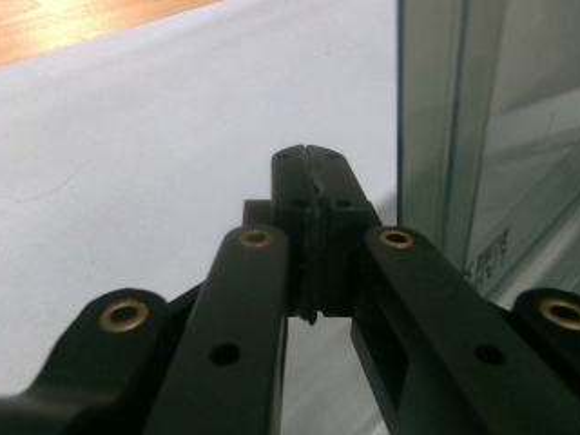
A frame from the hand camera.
Guess how far point column 58, row 283 is from the lens. (in cm) Number only.

13.1

How far off is point column 124, row 307 from point column 58, row 283 in cm? Number only.

8.5

Which one is closer up, point column 24, row 334 or point column 180, row 169?

point column 24, row 334

How far is point column 82, row 120 from where the picture was taken in cm? Number only.

16.0

Please report the distance between the lens and point column 363, row 196. (in cm) Number only.

9.4

Determine whether point column 124, row 307 is positioned at a distance of less than 3 cm from the camera.

No.

Check whether the distance from the camera to point column 321, row 231 is below 5 cm.

No.

